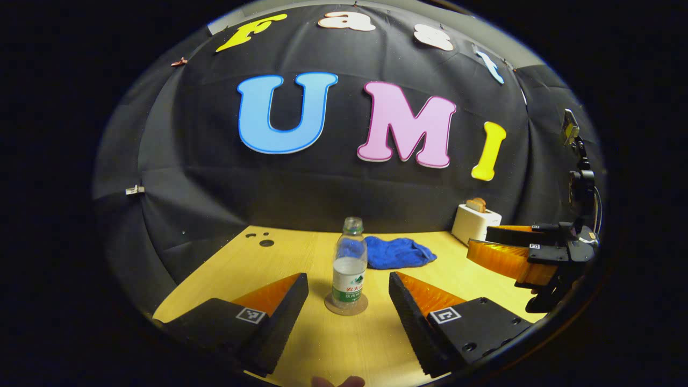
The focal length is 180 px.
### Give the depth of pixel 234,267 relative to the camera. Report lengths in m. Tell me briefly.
Looks like 0.376 meters.

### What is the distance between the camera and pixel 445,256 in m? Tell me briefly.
Around 0.500 meters.

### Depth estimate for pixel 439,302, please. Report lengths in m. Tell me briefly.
The depth is 0.081 meters.

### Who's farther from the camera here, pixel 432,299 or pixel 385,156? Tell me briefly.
Pixel 385,156, it's more distant.

